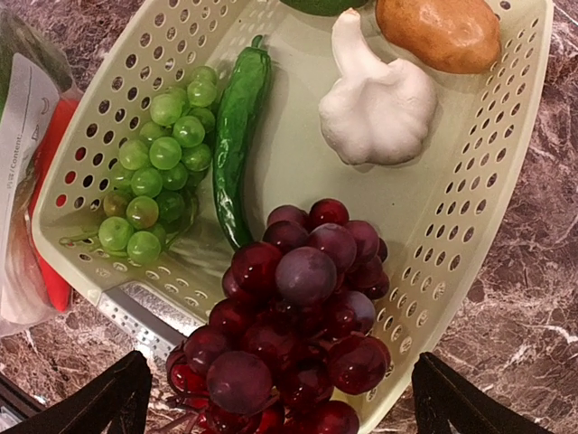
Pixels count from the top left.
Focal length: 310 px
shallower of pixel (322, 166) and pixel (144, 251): pixel (144, 251)
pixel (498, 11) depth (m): 0.145
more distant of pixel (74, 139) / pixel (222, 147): pixel (222, 147)
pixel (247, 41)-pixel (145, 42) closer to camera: pixel (145, 42)
